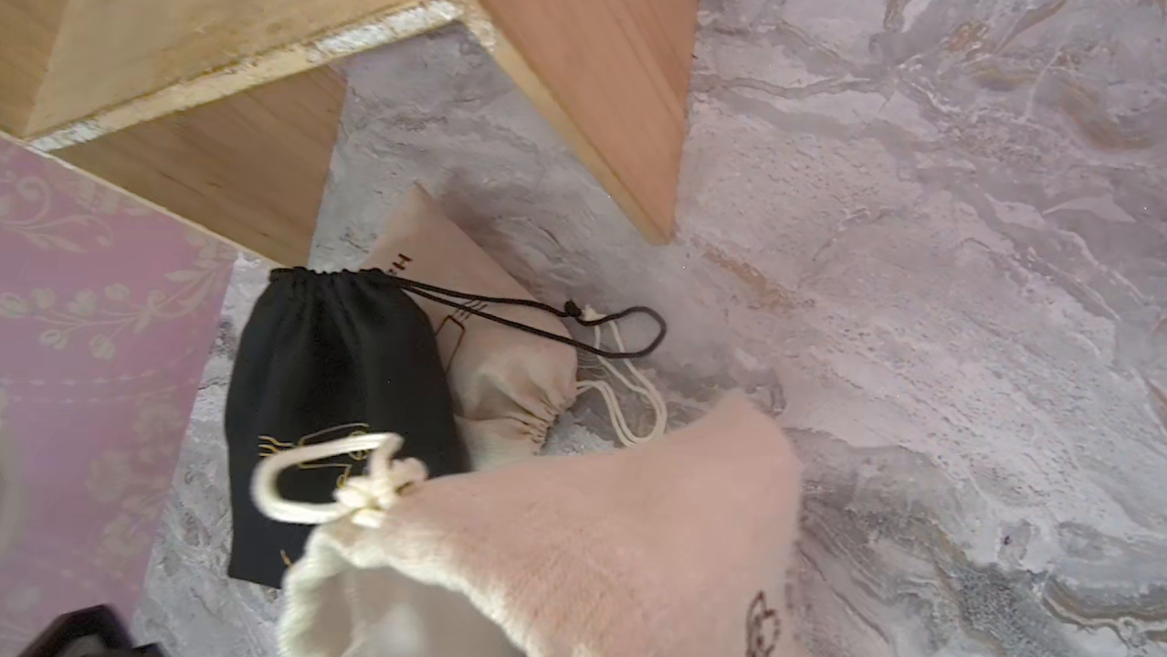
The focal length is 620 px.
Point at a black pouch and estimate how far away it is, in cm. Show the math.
Pixel: (336, 371)
Edge pixels: (225, 428), (455, 422)
Apparent size = √((455 − 225)² + (428 − 422)²) = 230 px
Actual size ≈ 14.0 cm
Depth = focal length × actual size / apparent size = 620 × 14.0 / 230 = 37.7 cm
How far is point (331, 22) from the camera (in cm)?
27.4
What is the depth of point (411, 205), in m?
0.48
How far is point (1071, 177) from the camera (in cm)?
32.3
